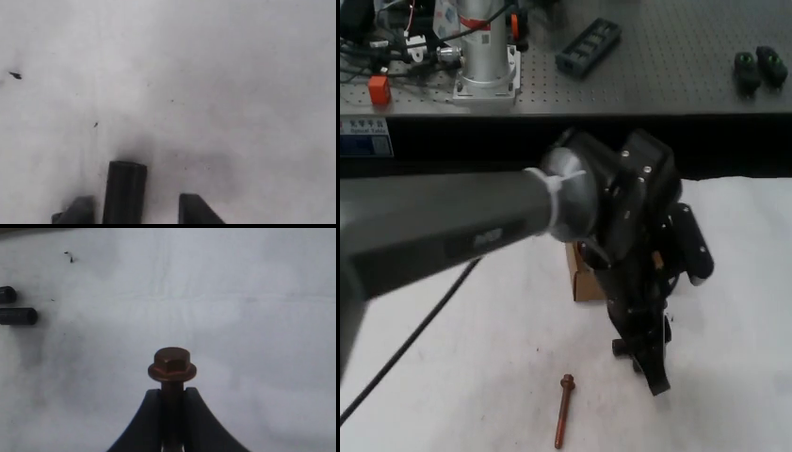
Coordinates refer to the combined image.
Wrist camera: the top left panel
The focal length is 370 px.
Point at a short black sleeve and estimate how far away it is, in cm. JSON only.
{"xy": [123, 200], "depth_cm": 16.0}
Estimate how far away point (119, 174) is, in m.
0.160
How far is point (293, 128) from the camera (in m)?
0.174
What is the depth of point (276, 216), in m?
0.171
